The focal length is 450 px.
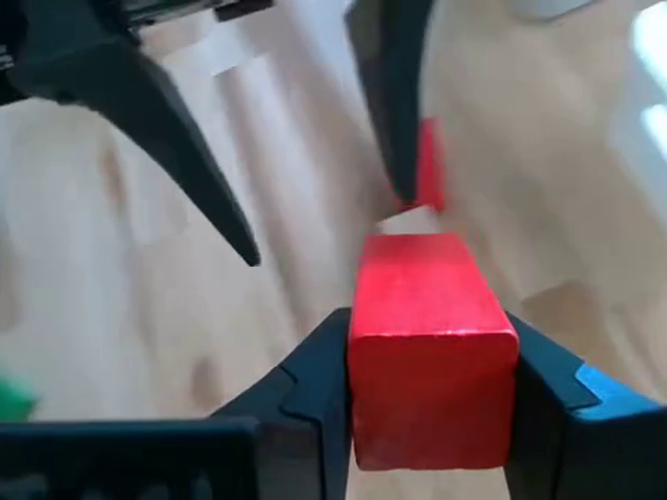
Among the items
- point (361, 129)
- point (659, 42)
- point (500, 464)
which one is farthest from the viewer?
point (361, 129)

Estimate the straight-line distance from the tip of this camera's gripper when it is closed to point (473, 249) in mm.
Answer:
178

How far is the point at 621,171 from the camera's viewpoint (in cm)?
26.3

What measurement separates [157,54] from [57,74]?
299 mm

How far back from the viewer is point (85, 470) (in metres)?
0.04

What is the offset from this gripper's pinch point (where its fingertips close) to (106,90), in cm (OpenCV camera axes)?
(-8.0, -6.1, 1.6)

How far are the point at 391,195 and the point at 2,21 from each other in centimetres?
21.7

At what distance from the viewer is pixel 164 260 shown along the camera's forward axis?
0.32 metres

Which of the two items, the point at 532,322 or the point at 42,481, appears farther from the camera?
the point at 532,322

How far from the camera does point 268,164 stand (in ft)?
1.07

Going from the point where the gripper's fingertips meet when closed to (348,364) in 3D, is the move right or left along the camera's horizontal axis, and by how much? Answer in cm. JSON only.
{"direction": "left", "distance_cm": 1.8}

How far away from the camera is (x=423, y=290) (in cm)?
9.2

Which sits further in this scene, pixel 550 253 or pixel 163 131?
pixel 550 253

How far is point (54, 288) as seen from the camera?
1.104 feet

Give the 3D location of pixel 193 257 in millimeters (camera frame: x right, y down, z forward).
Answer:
(-94, 5, 317)

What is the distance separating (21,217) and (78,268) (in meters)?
0.07

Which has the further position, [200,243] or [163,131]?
[200,243]

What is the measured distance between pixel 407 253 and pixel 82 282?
29.3cm

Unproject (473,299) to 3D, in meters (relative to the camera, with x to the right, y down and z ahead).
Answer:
(0.028, 0.010, 0.087)

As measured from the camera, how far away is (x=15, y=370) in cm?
32.3

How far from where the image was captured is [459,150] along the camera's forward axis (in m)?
0.29

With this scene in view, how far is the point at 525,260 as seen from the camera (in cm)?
26.2

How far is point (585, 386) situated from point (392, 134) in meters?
0.11

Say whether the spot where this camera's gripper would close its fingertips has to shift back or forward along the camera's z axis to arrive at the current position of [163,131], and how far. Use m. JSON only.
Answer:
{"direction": "forward", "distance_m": 0.026}

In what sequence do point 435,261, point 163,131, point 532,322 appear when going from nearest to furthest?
point 435,261 < point 163,131 < point 532,322

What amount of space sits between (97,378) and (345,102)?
25.1 cm

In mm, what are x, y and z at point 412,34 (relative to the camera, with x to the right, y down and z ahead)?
(24, -67, 137)
